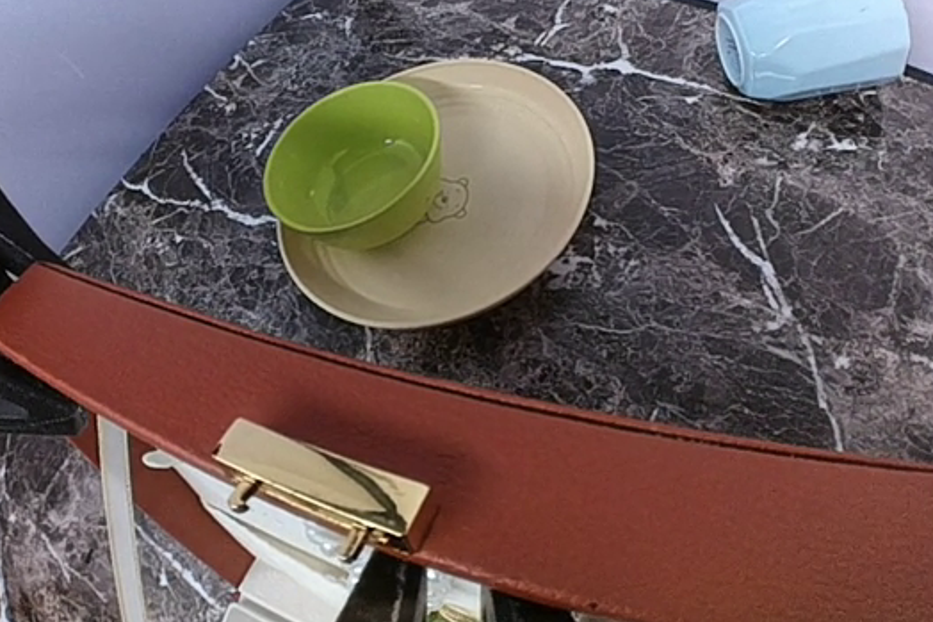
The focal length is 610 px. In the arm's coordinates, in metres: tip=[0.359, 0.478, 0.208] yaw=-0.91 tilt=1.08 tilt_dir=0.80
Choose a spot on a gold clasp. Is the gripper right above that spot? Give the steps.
Gold clasp: at (364, 501)
Spot straight below the gripper: (454, 538)
Error right in the picture ≈ -0.003 m
Error up in the picture ≈ 0.001 m
Picture right, in the arm's axes = (cos(yaw), sin(yaw)) = (cos(-0.91), sin(-0.91)) = (0.614, -0.790)
Picture up, in the arm's axes = (-sin(yaw), cos(yaw)) = (0.790, 0.614)
Move = error right · picture right + error up · picture up = -0.003 · (0.614, -0.790) + 0.001 · (0.790, 0.614) = (-0.001, 0.003) m
New position = tip + move = (0.359, 0.478) + (-0.001, 0.003) = (0.358, 0.481) m
Length of the move = √((-0.001)² + 0.003²) = 0.003 m
Lined up (within 0.02 m)? 0.003 < 0.02, so yes
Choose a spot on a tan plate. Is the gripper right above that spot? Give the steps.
Tan plate: at (517, 173)
Spot straight below the gripper: (454, 538)
Error right in the picture ≈ -0.007 m, ignoring height (the point only appears right of the landing spot because of the viewpoint)
Error up in the picture ≈ 0.229 m
Picture right, in the arm's axes = (cos(yaw), sin(yaw)) = (cos(-0.91), sin(-0.91)) = (0.614, -0.790)
Picture up, in the arm's axes = (-sin(yaw), cos(yaw)) = (0.790, 0.614)
Move = error right · picture right + error up · picture up = -0.007 · (0.614, -0.790) + 0.229 · (0.790, 0.614) = (0.177, 0.146) m
New position = tip + move = (0.359, 0.478) + (0.177, 0.146) = (0.536, 0.624) m
Length of the move = √(0.177² + 0.146²) = 0.229 m
Lined up (within 0.02 m)? 0.229 ≥ 0.02, so no
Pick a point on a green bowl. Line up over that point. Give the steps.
Green bowl: at (351, 180)
Spot straight below the gripper: (454, 538)
Error right in the picture ≈ -0.112 m
Error up in the picture ≈ 0.238 m
Picture right, in the arm's axes = (cos(yaw), sin(yaw)) = (cos(-0.91), sin(-0.91)) = (0.614, -0.790)
Picture up, in the arm's axes = (-sin(yaw), cos(yaw)) = (0.790, 0.614)
Move = error right · picture right + error up · picture up = -0.112 · (0.614, -0.790) + 0.238 · (0.790, 0.614) = (0.119, 0.235) m
New position = tip + move = (0.359, 0.478) + (0.119, 0.235) = (0.478, 0.713) m
Length of the move = √(0.119² + 0.235²) = 0.263 m
Lined up before moving (within 0.02 m)? 0.263 ≥ 0.02, so no
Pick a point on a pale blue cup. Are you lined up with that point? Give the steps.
Pale blue cup: at (814, 31)
Spot straight below the gripper: (454, 538)
Error right in the picture ≈ 0.183 m
Error up in the picture ≈ 0.249 m
Picture right, in the arm's axes = (cos(yaw), sin(yaw)) = (cos(-0.91), sin(-0.91)) = (0.614, -0.790)
Picture up, in the arm's axes = (-sin(yaw), cos(yaw)) = (0.790, 0.614)
Move = error right · picture right + error up · picture up = 0.183 · (0.614, -0.790) + 0.249 · (0.790, 0.614) = (0.309, 0.008) m
New position = tip + move = (0.359, 0.478) + (0.309, 0.008) = (0.668, 0.486) m
Length of the move = √(0.309² + 0.008²) = 0.309 m
Lined up (within 0.02 m)? 0.309 ≥ 0.02, so no
